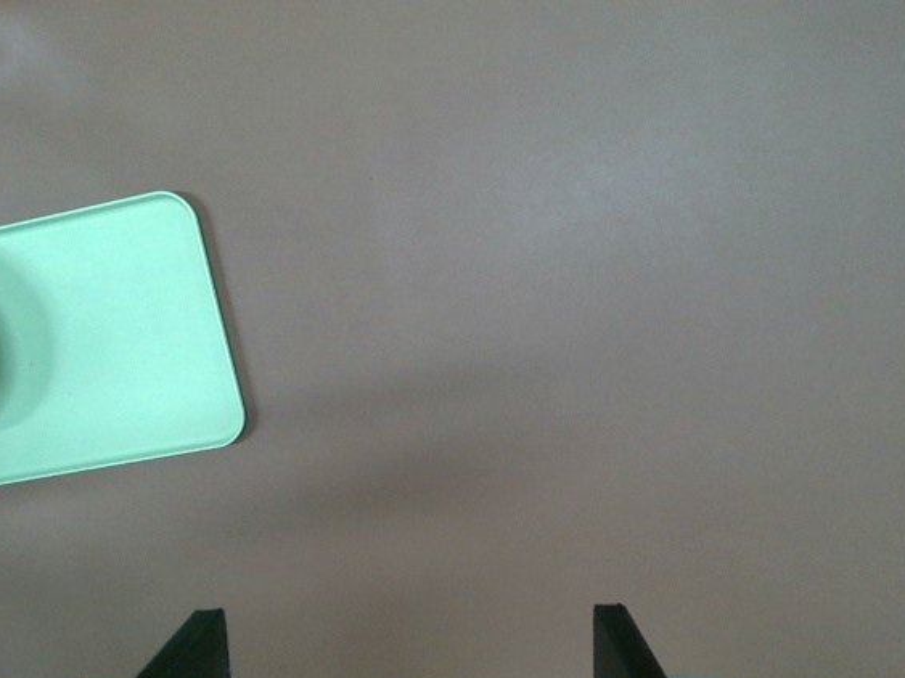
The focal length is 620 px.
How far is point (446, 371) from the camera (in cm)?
63.0
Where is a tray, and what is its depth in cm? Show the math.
Location: (92, 298)
Endpoints: (50, 217), (93, 467)
Size in pixels = sqrt((93 - 50)^2 + (467 - 217)^2) = 254 px
Physical size ≈ 26.7 cm
Distance from the camera = focal length * physical size / size in pixels = 620 * 26.7 / 254 = 65.2 cm
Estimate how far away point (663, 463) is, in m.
0.627
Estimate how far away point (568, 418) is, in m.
0.628
